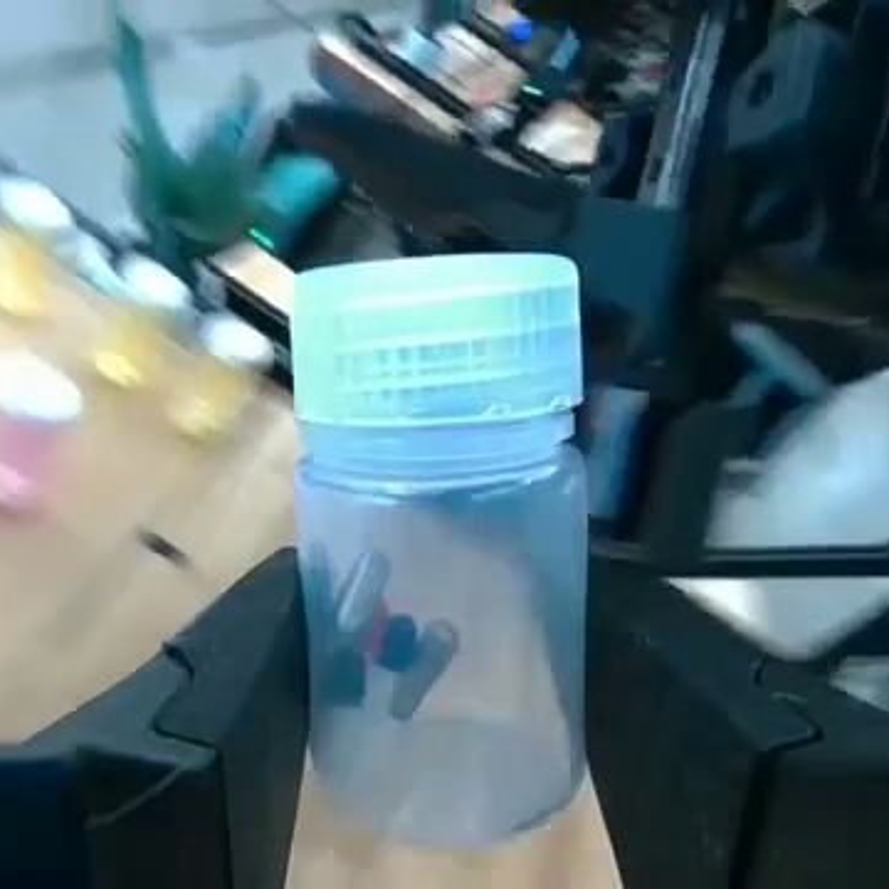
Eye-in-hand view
- Assuming grippers parked at each side edge of the image and the closer one picks things up, will the left gripper pick up the yellow bottle at pixel column 233, row 356?
A) no B) yes
- B
- For someone behind the camera facing the same way, is the yellow bottle at pixel column 233, row 356 on their right-hand side?
A) no B) yes
- A
